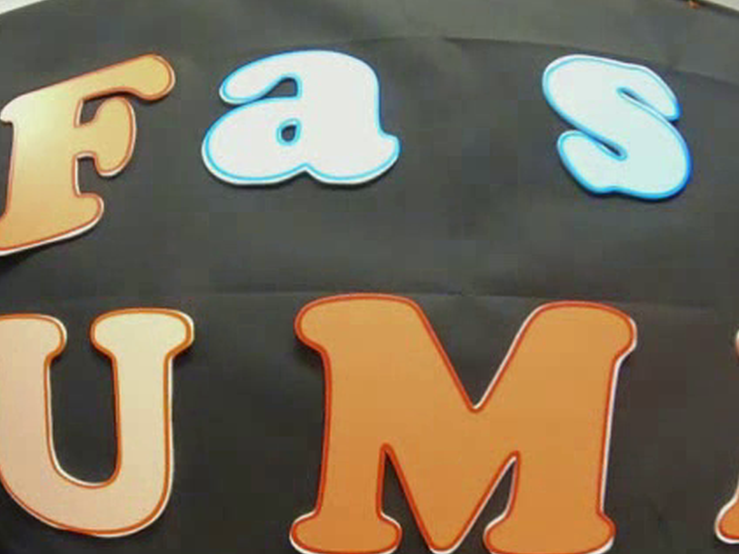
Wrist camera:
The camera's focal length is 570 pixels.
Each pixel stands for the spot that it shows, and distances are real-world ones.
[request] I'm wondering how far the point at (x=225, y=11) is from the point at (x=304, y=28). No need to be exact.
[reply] 128 millimetres
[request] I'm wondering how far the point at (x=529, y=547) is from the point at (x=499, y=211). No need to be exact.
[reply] 409 millimetres
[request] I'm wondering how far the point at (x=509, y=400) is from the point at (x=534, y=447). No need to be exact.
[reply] 62 millimetres
